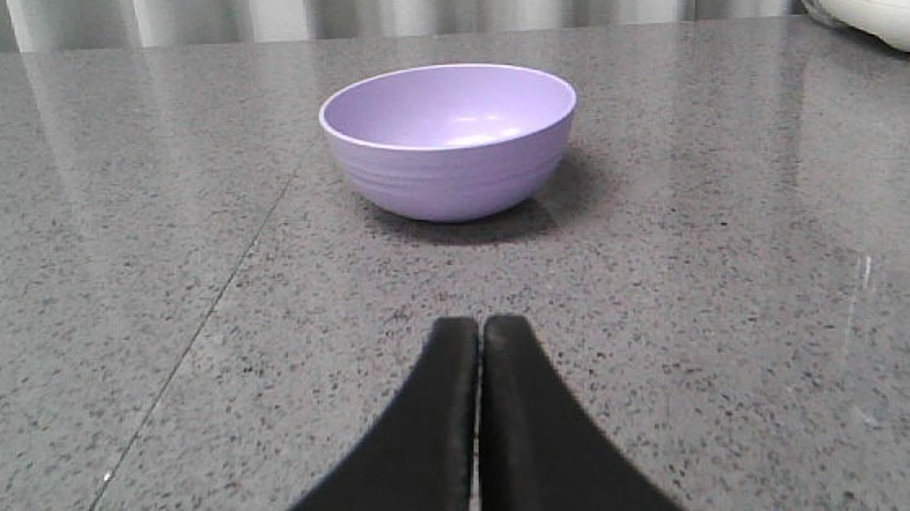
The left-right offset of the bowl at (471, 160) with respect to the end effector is 0.1 inches to the left.
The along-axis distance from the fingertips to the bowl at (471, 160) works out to 9.3 inches.
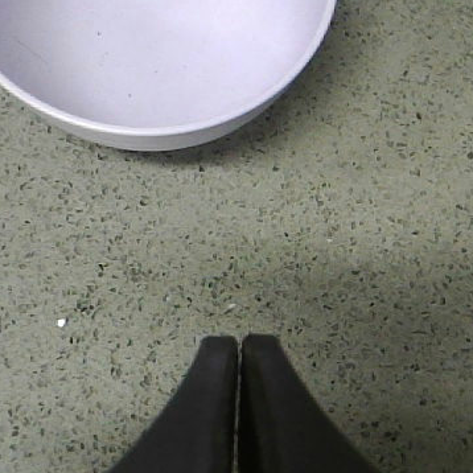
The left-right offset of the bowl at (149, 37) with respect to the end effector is 1.4 inches to the left.
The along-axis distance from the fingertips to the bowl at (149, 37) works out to 7.1 inches.
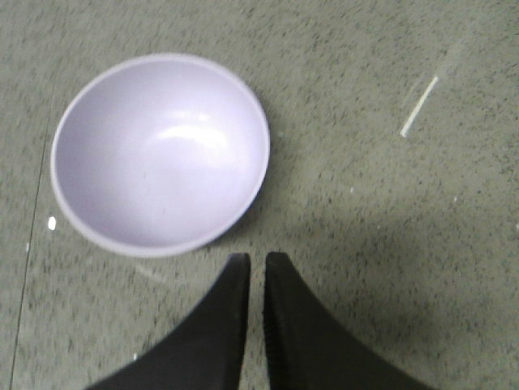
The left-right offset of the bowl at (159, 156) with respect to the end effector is 2.8 inches to the left.
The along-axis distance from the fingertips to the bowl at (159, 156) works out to 7.3 inches.
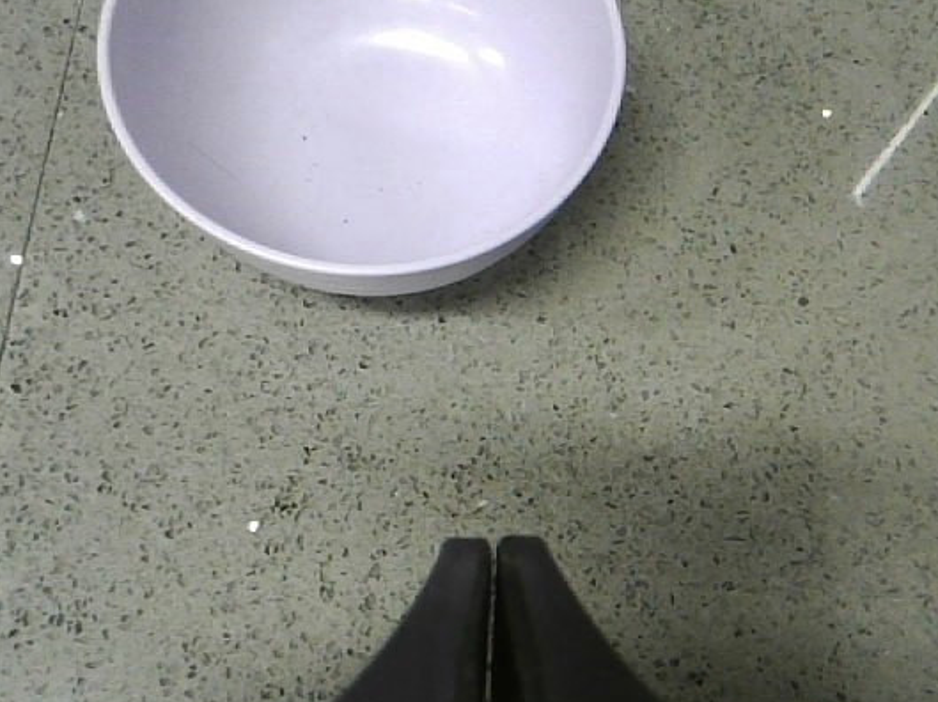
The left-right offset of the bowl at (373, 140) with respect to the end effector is 1.4 inches to the left.
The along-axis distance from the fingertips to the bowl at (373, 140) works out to 7.1 inches.
